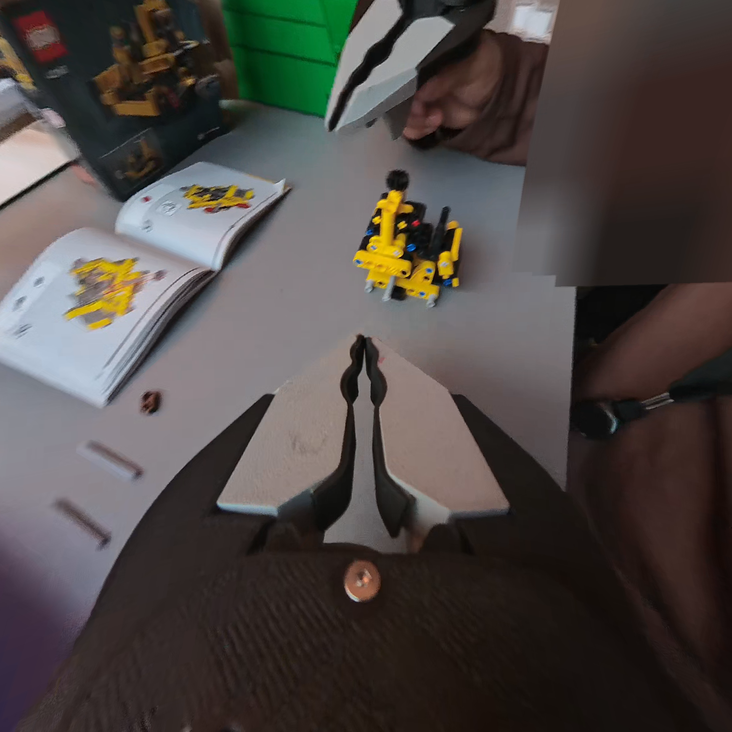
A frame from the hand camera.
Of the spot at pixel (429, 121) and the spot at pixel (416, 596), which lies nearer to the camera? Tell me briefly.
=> the spot at pixel (416, 596)
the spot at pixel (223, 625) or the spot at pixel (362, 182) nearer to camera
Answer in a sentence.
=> The spot at pixel (223, 625) sits closer.
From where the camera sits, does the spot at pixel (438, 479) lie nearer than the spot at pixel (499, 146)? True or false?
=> true
